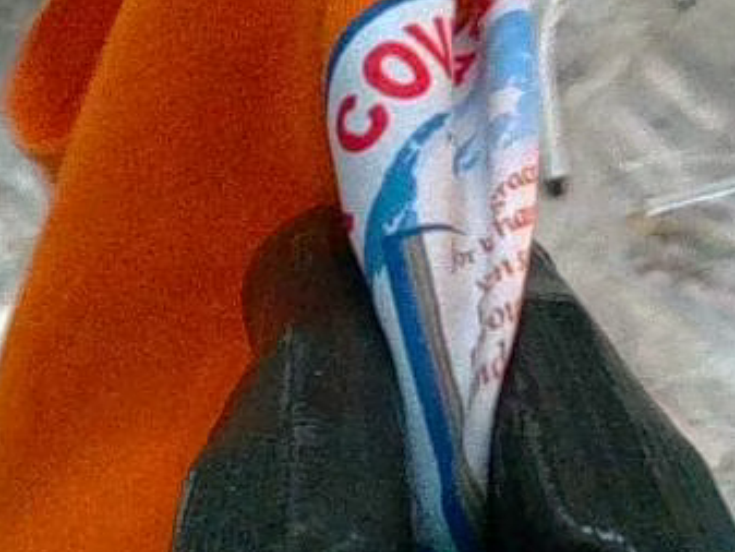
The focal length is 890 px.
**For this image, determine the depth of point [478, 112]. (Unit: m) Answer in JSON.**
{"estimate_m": 0.072}

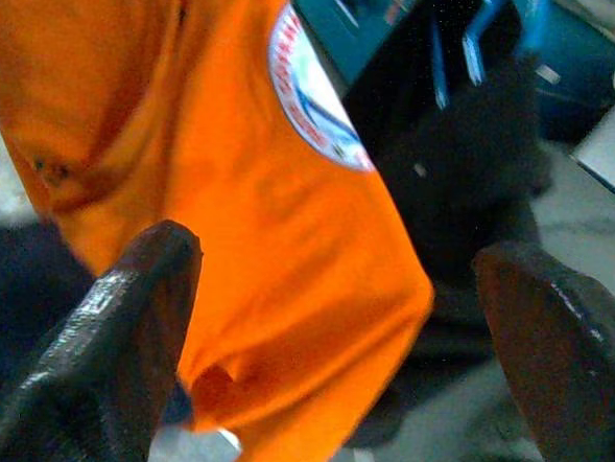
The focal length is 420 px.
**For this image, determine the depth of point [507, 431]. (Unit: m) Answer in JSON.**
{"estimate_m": 0.478}

